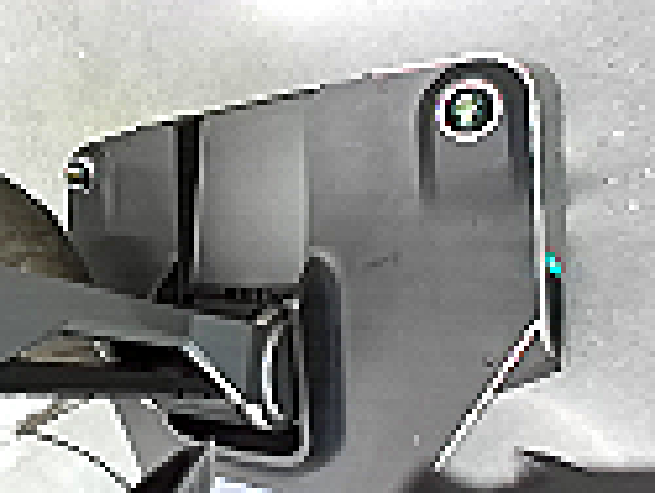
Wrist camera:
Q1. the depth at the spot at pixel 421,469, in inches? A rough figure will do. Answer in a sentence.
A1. From where the picture was taken, the spot at pixel 421,469 is about 18 in away.

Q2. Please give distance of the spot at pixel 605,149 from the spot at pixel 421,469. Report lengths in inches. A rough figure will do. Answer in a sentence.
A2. The Euclidean distance from the spot at pixel 605,149 to the spot at pixel 421,469 measures 18 in.

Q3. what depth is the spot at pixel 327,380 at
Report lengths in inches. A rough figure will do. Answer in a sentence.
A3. Relative to the camera, the spot at pixel 327,380 sits at a depth of 19 in.

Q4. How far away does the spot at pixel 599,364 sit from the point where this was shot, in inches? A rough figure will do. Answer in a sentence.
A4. In this image, the depth of the spot at pixel 599,364 is roughly 26 in.

